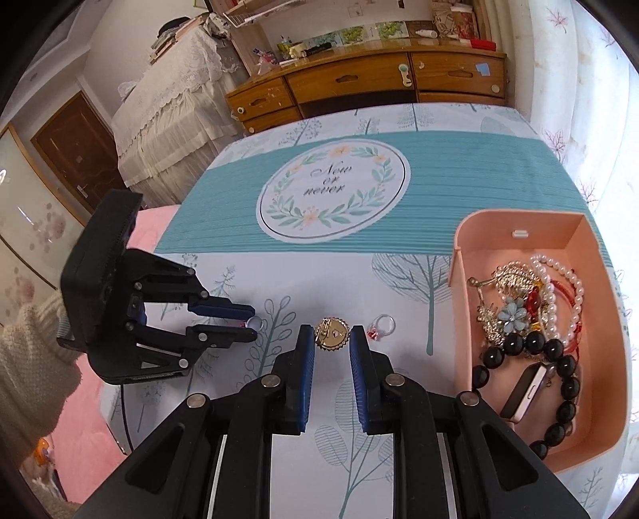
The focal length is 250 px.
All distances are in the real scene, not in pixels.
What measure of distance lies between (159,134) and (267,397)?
1.654 meters

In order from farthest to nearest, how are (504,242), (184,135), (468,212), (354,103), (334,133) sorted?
(184,135) → (354,103) → (334,133) → (468,212) → (504,242)

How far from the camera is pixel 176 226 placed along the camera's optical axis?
0.385 meters

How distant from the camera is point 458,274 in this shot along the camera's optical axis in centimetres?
14.1

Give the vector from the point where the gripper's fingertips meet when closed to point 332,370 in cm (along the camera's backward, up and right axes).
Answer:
(-4.4, -3.5, 0.1)

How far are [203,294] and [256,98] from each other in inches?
41.85

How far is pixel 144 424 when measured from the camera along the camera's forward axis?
19.1 cm

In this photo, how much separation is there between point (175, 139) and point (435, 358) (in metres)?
1.546

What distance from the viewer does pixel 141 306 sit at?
15.0 cm

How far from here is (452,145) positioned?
26.8 cm

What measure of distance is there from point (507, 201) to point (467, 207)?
0.165 feet

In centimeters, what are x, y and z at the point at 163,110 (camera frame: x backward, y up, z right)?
(-94.8, 97.5, -98.7)

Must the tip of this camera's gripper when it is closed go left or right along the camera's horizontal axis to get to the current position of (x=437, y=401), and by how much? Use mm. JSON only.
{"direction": "right", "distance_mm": 36}

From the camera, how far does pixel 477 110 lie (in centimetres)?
30.3

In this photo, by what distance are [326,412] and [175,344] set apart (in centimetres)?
12.2

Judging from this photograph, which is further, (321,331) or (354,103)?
(354,103)

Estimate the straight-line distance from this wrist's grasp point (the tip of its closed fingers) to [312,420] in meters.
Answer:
0.077

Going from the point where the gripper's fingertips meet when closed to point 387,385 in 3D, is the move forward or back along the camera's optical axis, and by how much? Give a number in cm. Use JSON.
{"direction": "back", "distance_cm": 5.3}

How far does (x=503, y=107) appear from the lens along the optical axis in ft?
0.966

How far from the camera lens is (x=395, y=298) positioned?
188mm

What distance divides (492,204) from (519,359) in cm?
15.5

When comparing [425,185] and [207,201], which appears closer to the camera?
[425,185]

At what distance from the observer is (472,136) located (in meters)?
0.266

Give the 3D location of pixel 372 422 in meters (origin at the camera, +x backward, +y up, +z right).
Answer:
(-0.066, -0.047, 0.014)

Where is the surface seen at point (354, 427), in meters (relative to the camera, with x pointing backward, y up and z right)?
(-0.146, -0.106, 0.017)

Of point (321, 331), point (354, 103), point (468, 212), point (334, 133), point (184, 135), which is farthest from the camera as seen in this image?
point (184, 135)

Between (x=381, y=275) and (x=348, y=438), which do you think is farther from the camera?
(x=381, y=275)
